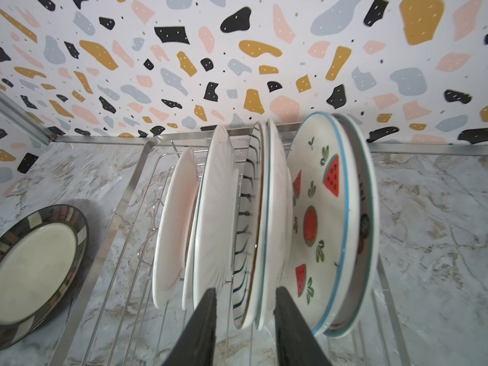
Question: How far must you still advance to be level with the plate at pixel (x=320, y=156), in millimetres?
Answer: 137

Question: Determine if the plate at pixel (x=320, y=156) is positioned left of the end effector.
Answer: no

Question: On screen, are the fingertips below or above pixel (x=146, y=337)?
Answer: above

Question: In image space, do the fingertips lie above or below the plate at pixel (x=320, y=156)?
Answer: below

